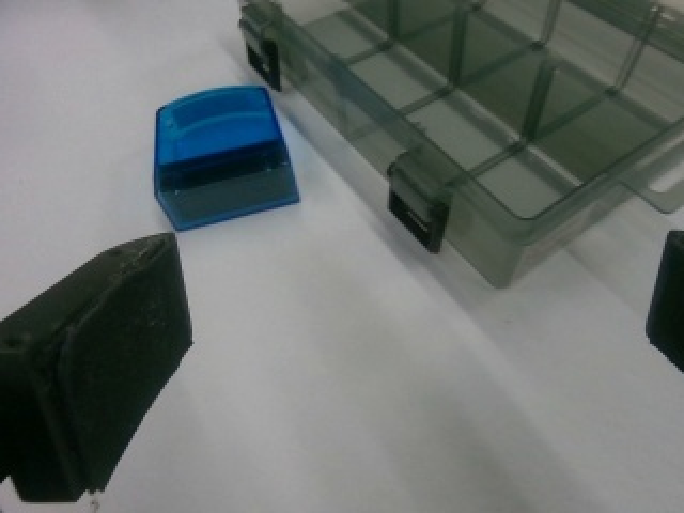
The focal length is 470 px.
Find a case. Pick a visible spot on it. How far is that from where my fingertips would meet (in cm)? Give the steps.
Where the fingertips would meet: at (420, 283), depth ≈ 11.2 cm
Case: at (223, 159), depth ≈ 17.4 cm
Ahead = object depth - fingertip depth = 17.4 - 11.2 = 6.2 cm
Right of the fingertips ≈ -6.9 cm
Down from the fingertips ≈ -4.3 cm
Total distance = sqrt(ahead^2 + right^2 + down^2) = sqrt(6.2^2 + (-6.9)^2 + (-4.3)^2) = 10.2 cm
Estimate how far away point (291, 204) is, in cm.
18.5
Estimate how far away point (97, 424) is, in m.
0.062
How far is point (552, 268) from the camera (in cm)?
16.7
